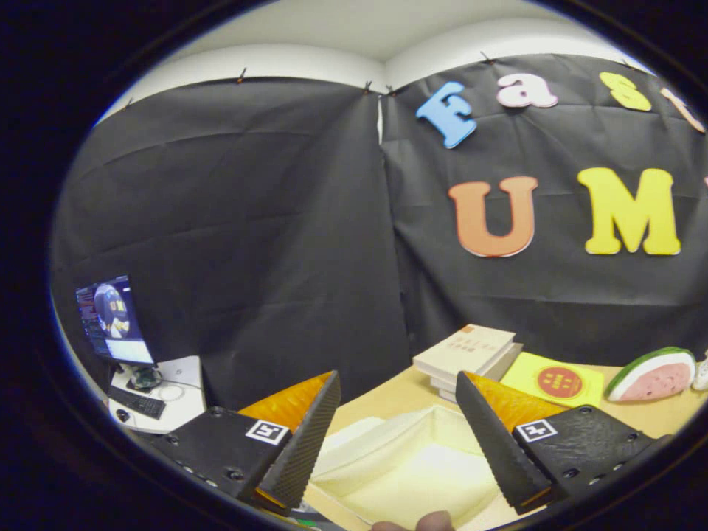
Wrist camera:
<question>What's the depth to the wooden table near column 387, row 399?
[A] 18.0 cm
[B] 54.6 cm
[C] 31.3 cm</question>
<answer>[B] 54.6 cm</answer>
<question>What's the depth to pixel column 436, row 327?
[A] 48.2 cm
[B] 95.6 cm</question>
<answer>[B] 95.6 cm</answer>
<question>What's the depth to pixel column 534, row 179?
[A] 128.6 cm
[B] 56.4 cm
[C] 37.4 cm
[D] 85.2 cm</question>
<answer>[B] 56.4 cm</answer>
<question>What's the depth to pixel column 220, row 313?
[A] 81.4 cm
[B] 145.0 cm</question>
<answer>[A] 81.4 cm</answer>
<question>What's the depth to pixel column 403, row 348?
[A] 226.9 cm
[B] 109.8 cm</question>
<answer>[B] 109.8 cm</answer>
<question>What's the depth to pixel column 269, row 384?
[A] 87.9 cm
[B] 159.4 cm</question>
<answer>[A] 87.9 cm</answer>
